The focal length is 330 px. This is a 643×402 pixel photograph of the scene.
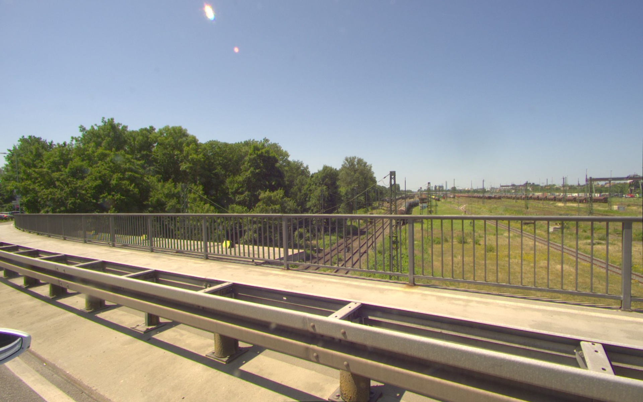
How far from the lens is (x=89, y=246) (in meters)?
10.4

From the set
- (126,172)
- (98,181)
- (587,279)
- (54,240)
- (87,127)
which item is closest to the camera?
(54,240)

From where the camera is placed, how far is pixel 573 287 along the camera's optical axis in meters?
32.1

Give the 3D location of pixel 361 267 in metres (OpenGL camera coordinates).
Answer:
(5.34, -7.88, -44.67)

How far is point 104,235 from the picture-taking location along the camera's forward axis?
1056cm

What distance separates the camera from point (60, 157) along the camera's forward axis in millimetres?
42239

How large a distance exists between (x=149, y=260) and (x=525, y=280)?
3842 centimetres

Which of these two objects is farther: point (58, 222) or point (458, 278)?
point (458, 278)

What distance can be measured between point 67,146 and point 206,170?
24584 mm

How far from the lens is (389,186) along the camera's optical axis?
908 inches

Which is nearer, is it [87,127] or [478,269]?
[478,269]

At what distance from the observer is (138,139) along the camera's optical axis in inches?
2434

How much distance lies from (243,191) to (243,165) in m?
9.01

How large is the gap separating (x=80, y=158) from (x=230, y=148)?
101ft

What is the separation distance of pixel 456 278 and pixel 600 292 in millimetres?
12453

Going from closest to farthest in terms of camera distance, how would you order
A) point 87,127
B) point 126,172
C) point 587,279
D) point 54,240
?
point 54,240 → point 587,279 → point 126,172 → point 87,127

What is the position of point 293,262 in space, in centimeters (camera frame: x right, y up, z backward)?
(-64, -117, -729)

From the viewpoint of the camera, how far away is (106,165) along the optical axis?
43703 millimetres

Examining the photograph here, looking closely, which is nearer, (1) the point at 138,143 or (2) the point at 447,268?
(2) the point at 447,268

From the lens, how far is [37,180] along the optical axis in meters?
41.7

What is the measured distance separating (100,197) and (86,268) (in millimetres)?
42817

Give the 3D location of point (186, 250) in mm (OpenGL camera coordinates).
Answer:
(-3209, -991, -7771)

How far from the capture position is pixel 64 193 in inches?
1454
